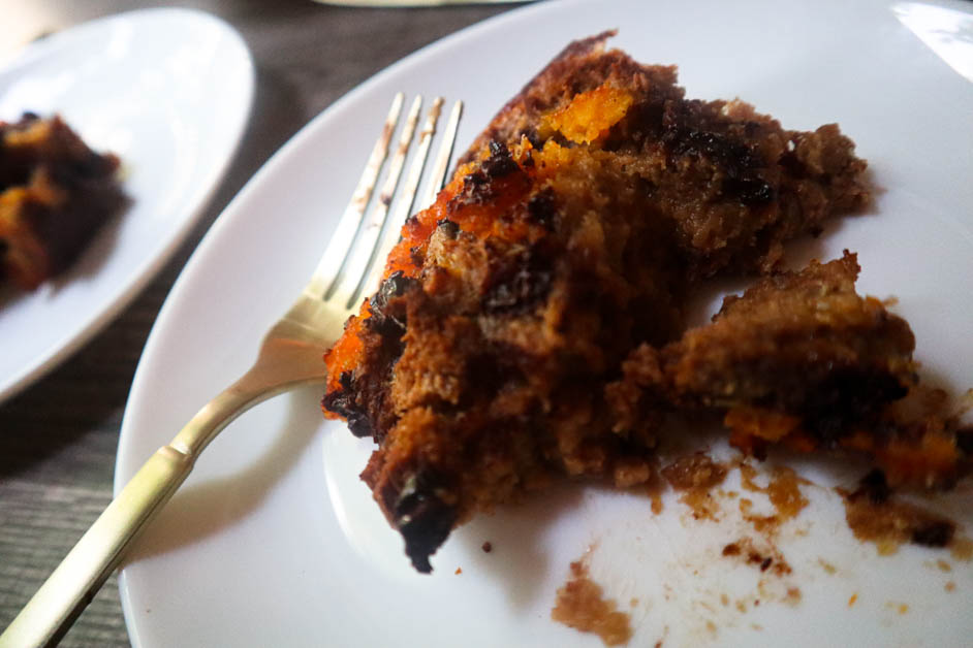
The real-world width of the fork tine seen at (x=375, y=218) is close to 0.4 cm.
